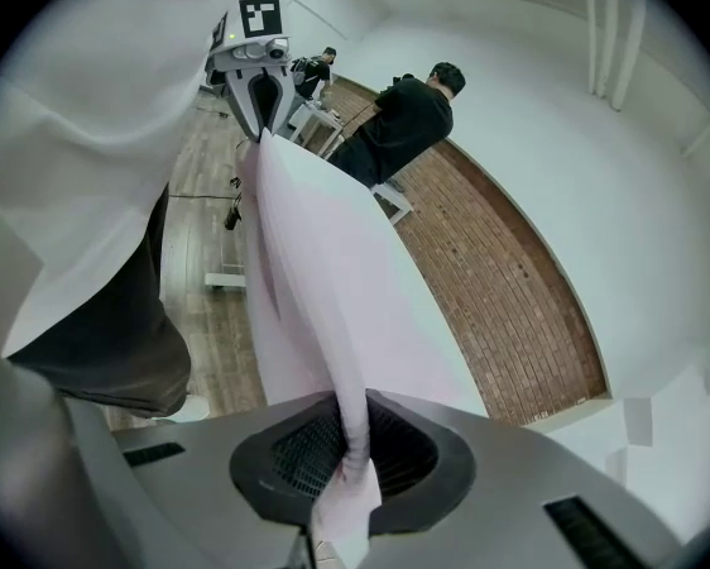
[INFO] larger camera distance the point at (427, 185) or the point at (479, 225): the point at (427, 185)
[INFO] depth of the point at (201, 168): 131cm
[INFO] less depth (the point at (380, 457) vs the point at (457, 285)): the point at (380, 457)
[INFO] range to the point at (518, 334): 106cm
